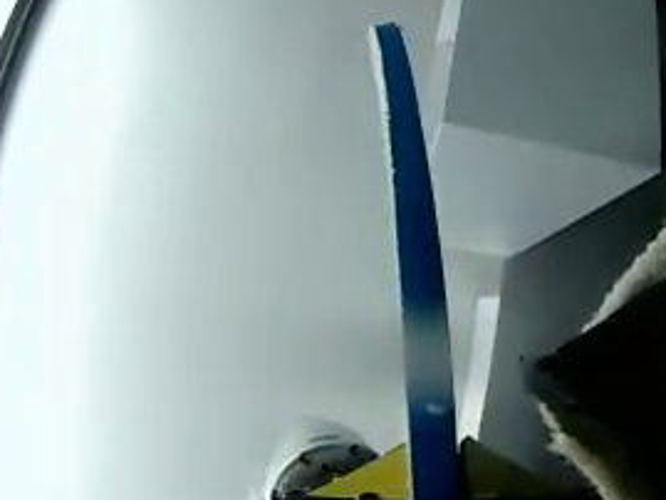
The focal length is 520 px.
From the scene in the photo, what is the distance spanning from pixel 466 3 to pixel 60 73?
1938 millimetres

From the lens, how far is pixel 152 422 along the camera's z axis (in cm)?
159.1

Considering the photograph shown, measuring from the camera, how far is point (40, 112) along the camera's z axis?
68.85 inches

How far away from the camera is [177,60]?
1.696 meters

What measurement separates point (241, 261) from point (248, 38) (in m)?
0.747

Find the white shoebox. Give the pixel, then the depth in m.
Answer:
(555,43), 0.287 m

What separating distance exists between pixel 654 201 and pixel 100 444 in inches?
71.45

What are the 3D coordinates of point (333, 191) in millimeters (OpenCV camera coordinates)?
(-2, -177, 1594)

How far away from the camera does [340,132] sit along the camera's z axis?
1607 millimetres

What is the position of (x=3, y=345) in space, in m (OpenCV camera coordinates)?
(-1.277, 0.341, 1.682)

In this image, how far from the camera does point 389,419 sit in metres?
1.522

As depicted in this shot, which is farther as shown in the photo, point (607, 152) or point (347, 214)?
point (347, 214)

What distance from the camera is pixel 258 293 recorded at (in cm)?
159.1

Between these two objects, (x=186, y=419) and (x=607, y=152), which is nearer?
(x=607, y=152)

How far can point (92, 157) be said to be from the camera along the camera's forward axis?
169.8cm

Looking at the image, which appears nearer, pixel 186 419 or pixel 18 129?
pixel 186 419

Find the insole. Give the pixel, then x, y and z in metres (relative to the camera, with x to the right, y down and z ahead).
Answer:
[412,293], at (0.016, 0.009, 0.103)

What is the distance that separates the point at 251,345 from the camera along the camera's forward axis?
158.0cm

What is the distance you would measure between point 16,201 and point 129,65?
660mm
